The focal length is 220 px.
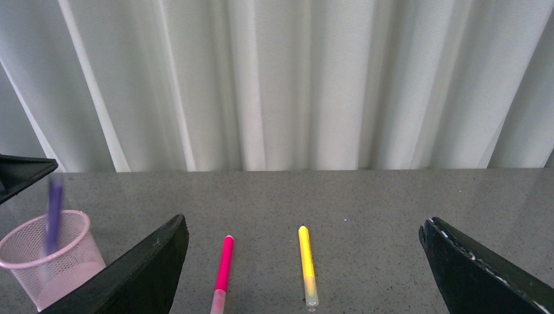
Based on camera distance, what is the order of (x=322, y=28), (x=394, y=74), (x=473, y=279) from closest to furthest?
(x=473, y=279) < (x=322, y=28) < (x=394, y=74)

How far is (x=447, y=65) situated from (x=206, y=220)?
2.037 feet

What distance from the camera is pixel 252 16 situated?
42.0 centimetres

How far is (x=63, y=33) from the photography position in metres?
0.45

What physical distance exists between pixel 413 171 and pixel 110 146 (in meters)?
0.76

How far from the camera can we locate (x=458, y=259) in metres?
0.07

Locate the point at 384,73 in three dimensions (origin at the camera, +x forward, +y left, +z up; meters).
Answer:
(0.507, -0.248, 0.207)

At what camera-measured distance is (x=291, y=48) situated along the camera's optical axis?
463 millimetres

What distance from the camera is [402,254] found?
1.211 feet

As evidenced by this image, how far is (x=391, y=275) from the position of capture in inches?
13.33

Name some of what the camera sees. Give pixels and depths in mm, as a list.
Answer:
- cup [49, 264]: 244 mm
- pink pen [223, 264]: 351 mm

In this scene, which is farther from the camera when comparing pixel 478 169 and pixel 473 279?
pixel 478 169

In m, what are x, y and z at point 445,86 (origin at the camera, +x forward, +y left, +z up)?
(0.506, -0.396, 0.181)

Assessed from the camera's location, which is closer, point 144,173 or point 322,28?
point 322,28

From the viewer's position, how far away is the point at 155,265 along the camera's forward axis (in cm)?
7.1

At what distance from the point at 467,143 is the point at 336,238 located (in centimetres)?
44.9

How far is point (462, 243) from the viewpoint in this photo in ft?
0.24

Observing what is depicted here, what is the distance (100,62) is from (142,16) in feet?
0.43
